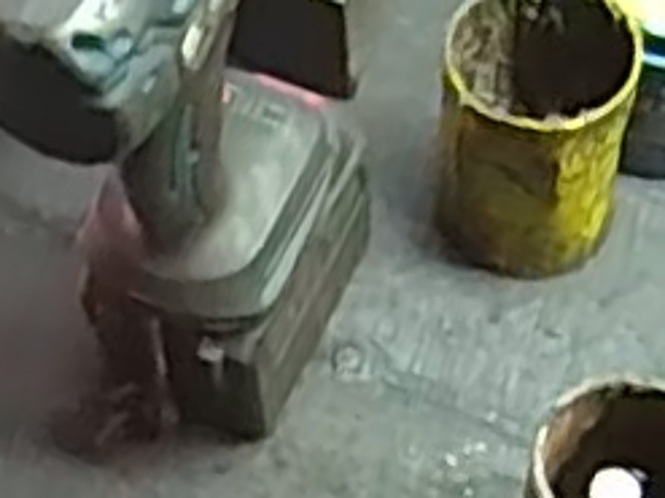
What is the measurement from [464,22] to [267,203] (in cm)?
12.5

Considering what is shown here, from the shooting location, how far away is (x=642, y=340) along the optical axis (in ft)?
2.158

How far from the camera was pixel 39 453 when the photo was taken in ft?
2.143

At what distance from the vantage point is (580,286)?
0.673 meters

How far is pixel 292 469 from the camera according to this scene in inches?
25.23

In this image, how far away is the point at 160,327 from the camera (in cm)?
56.7

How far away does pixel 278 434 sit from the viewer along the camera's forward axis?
2.129 feet

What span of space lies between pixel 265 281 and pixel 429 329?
13.1cm

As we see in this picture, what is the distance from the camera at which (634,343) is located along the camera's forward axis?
0.656 meters

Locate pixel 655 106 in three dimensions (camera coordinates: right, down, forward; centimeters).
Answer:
(13.4, -5.9, 64.7)

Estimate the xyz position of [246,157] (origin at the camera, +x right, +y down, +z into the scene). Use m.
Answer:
(-0.030, -0.032, 0.556)

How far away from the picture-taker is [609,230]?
691 mm

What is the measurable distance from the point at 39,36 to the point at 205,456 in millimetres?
291

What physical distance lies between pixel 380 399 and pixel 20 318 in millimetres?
159

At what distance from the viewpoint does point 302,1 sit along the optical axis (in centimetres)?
67.0

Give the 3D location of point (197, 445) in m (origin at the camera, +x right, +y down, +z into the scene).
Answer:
(-0.055, 0.081, 0.646)

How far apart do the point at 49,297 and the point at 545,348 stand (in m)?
0.213

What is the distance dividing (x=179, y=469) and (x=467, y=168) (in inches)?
6.68
